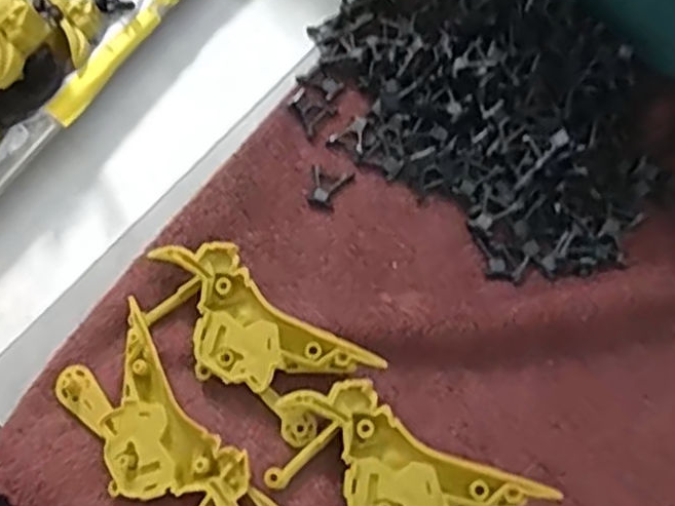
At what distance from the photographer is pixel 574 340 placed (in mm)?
298

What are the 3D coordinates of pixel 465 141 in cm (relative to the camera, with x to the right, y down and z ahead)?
(5.9, -5.2, 32.8)

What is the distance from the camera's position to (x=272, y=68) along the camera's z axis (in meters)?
0.356

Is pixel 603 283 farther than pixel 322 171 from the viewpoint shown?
No

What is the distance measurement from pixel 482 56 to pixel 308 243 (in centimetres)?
11.7

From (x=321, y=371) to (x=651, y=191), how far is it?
165mm

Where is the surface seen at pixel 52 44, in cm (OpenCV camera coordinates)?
(-14.0, -10.3, 33.9)

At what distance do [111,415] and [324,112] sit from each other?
16.7 centimetres

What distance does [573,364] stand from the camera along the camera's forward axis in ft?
0.984

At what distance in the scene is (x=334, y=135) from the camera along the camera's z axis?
0.337m

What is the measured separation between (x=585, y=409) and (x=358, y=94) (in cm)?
17.4

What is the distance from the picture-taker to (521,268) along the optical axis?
1.019ft

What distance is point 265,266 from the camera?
319 mm

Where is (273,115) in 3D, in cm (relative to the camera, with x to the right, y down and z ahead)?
(-3.1, -6.7, 34.3)

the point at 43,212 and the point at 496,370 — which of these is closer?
the point at 496,370

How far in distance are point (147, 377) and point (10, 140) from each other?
5.06 inches

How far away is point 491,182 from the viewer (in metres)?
0.318

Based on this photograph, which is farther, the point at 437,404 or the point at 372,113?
the point at 372,113

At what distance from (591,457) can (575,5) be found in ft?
0.646

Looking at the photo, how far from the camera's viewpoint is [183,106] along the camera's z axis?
354mm

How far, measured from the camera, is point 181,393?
0.302 meters
